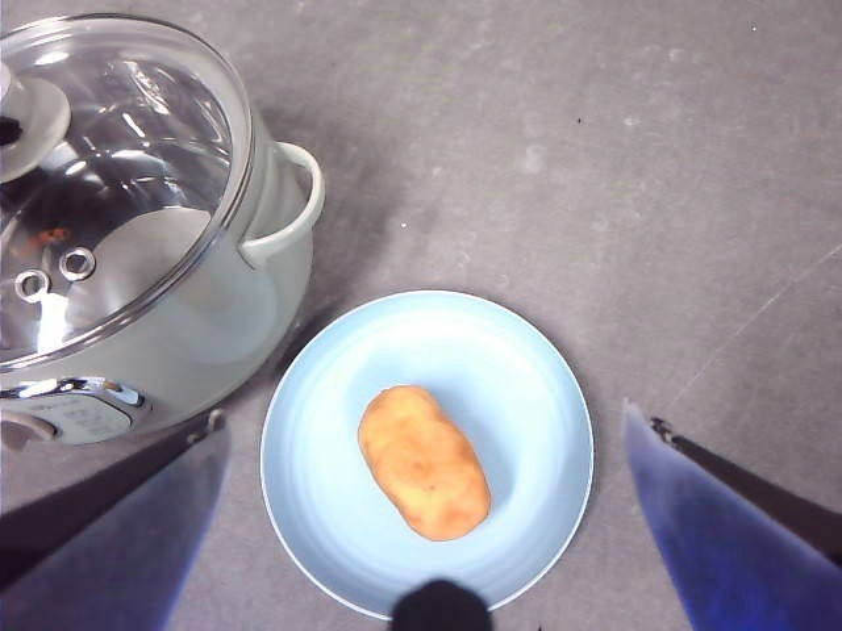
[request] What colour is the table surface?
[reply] The surface is grey.
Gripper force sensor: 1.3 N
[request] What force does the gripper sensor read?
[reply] The gripper force sensor reads 1.3 N.
[request] fingers to the plate at (x=526, y=381) how far
[reply] 25.7 centimeters
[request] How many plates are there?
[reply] One plate.
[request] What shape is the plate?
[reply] The plate is round.
